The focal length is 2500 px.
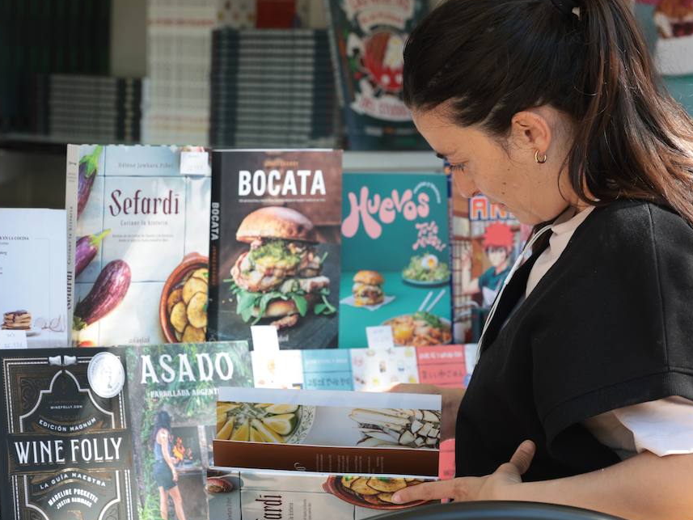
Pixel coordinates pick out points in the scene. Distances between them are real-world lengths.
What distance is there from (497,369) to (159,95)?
4611 millimetres

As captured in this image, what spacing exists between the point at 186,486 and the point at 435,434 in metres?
0.45

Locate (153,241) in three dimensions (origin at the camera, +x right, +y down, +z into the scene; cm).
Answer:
(-30, -3, 384)

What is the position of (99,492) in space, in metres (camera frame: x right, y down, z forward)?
(-0.34, 0.32, 3.47)

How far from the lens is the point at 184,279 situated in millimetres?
3883

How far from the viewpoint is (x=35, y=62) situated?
788 cm

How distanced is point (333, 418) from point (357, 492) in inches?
5.6

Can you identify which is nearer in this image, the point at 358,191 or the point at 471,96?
the point at 471,96

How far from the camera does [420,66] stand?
9.23ft

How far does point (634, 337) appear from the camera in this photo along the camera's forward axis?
2.50m

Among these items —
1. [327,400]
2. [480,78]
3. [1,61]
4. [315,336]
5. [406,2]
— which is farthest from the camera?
[1,61]

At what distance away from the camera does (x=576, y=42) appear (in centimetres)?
272

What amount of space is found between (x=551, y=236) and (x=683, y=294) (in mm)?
439

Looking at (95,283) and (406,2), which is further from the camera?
(406,2)

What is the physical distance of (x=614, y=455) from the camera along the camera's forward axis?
266 centimetres

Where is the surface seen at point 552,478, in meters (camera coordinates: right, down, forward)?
(0.23, 0.24, 2.74)

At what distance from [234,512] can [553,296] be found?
0.90 m

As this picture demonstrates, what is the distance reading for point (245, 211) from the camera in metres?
3.95

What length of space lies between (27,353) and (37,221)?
20 cm

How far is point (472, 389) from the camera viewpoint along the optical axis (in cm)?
291

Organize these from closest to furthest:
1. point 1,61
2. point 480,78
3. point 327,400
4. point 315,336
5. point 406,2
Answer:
point 480,78, point 327,400, point 315,336, point 406,2, point 1,61

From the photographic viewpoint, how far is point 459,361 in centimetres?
421

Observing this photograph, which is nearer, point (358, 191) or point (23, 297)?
point (23, 297)
